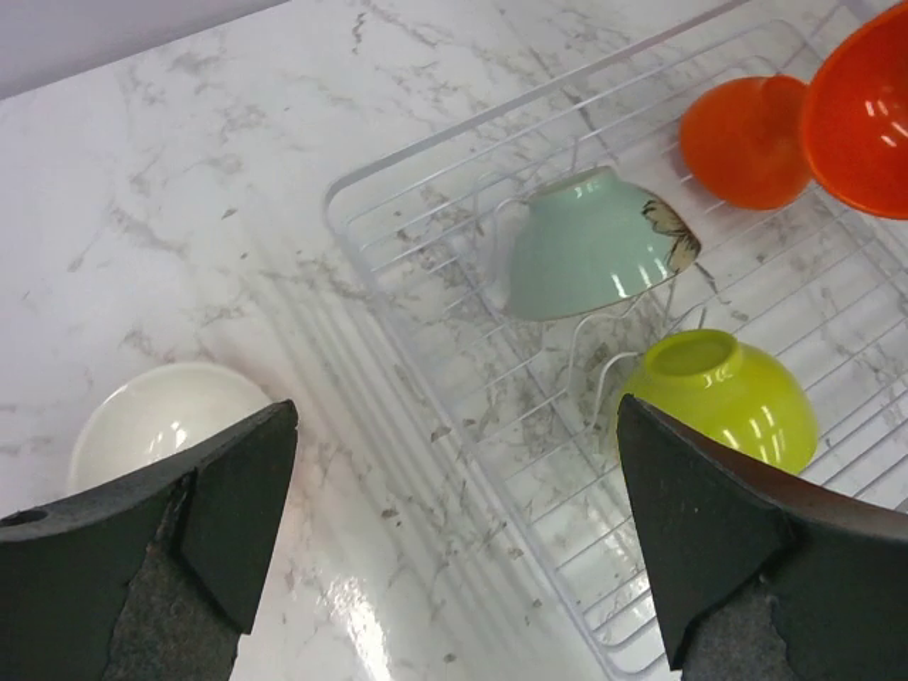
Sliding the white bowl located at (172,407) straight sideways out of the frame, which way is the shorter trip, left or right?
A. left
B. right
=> A
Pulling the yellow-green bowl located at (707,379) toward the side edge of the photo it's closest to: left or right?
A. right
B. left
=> A
